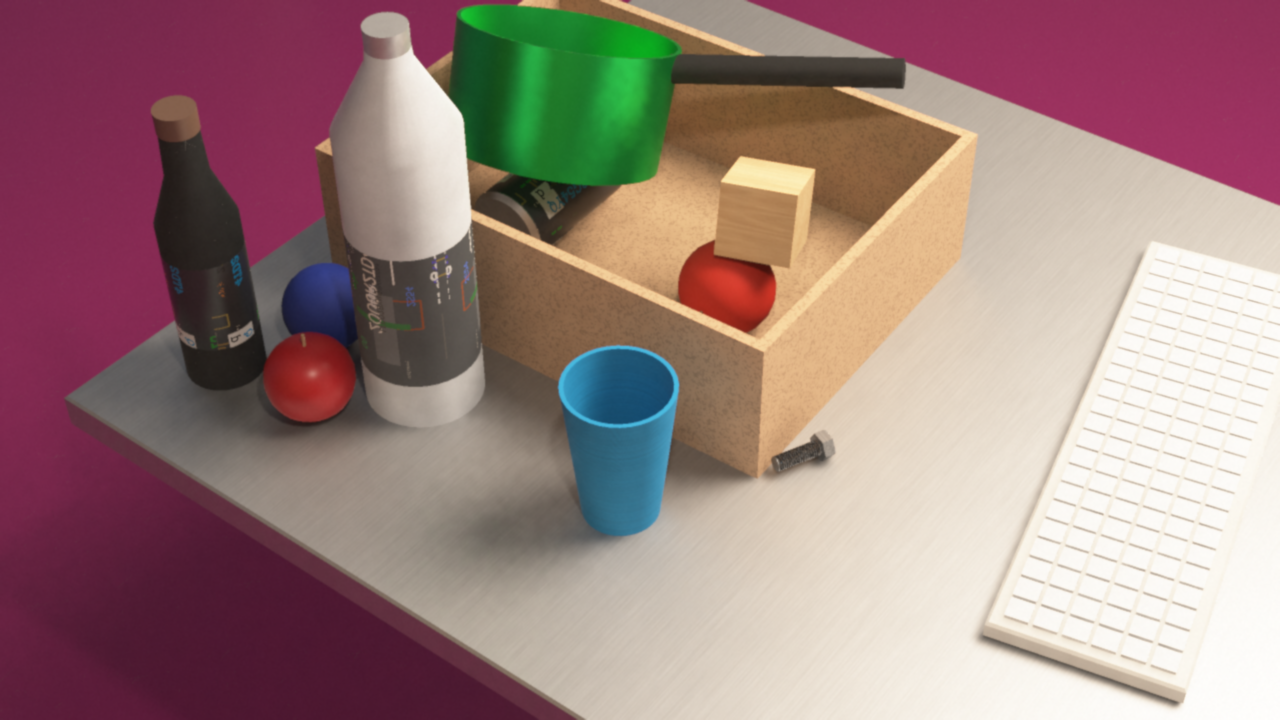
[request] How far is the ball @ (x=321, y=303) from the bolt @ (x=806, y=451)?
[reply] around 0.37m
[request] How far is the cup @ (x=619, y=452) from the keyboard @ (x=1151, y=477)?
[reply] around 0.38m
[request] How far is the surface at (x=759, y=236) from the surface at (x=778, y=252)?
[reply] around 0.02m
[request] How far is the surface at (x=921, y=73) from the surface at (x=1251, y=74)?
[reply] around 1.28m
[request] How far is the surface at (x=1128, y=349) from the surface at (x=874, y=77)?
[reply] around 0.28m
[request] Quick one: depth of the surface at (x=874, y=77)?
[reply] around 1.34m
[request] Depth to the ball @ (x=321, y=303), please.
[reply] around 1.37m
